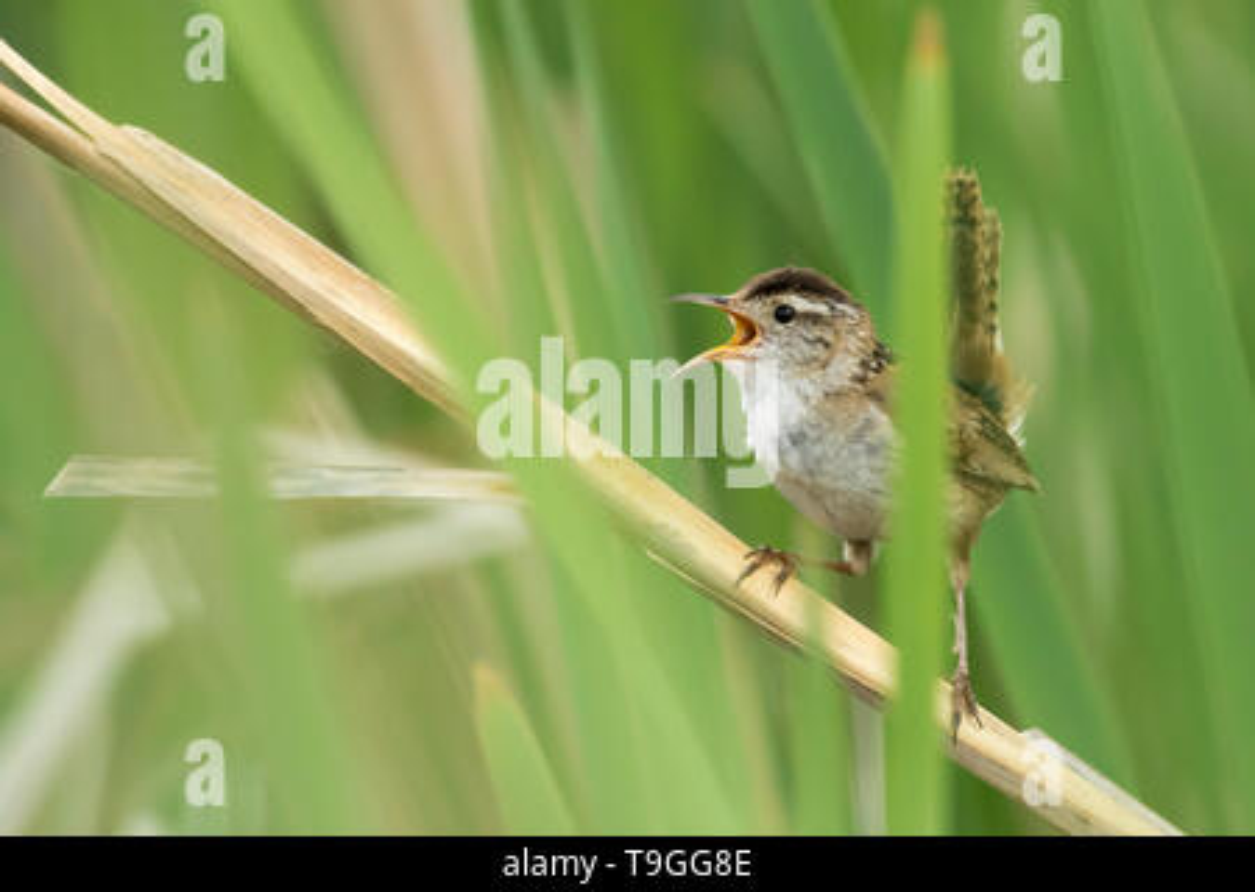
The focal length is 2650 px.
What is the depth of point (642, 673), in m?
0.357
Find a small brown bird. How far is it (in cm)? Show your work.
Position in the image: (849, 405)
Opposite edges: (826, 277), (955, 734)
Apparent size = sqrt((955 - 826)^2 + (734 - 277)^2) = 475 px
Actual size: about 8.7 cm
Distance = focal length * actual size / apparent size = 2650 * 8.7 / 475 = 48.5 cm
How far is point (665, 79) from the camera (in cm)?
54.4
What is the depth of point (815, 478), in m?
0.477
